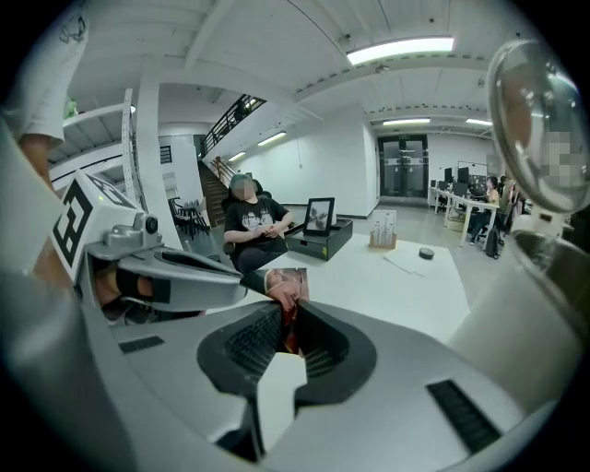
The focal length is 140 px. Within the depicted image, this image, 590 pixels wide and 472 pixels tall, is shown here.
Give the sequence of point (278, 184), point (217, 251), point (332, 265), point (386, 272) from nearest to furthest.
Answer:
point (386, 272), point (332, 265), point (217, 251), point (278, 184)

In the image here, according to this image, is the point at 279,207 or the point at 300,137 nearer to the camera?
the point at 279,207

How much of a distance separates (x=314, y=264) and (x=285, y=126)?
15.438 ft

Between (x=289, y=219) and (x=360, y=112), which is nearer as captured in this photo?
(x=289, y=219)

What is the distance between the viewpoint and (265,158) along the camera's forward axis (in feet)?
15.487

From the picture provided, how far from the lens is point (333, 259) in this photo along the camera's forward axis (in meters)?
0.471

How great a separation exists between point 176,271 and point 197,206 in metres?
3.247

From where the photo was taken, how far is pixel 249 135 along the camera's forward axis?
12.782 ft

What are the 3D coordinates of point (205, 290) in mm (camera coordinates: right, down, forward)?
(-67, 43, 91)

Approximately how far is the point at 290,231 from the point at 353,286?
1.125ft

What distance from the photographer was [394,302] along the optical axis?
10.10 inches

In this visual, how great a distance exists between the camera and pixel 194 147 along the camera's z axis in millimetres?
2610

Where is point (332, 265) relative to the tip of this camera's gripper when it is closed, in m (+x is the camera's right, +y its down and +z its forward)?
(0.134, 0.051, 0.332)

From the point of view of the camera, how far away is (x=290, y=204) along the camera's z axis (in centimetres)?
482.0

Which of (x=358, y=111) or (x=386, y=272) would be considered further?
(x=358, y=111)

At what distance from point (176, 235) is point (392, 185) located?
6.115 m

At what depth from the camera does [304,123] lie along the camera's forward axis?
3.388 m

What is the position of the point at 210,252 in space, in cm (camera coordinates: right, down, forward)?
(-151.3, 33.3, 232.5)

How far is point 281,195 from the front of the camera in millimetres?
4906

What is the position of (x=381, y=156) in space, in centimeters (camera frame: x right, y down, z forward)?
(323.6, -286.7, 425.2)

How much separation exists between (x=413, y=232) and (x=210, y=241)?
4.320 m

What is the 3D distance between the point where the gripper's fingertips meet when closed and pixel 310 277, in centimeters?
30.9

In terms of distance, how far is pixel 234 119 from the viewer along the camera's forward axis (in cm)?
381.3

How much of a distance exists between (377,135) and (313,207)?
5.723 m

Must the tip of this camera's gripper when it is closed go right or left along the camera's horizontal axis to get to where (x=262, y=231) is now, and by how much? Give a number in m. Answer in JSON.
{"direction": "left", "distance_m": 0.227}

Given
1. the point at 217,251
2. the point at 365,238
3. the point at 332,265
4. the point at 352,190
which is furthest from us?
the point at 352,190

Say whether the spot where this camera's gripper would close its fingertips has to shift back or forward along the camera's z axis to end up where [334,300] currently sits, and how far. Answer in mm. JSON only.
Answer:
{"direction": "forward", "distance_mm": 199}
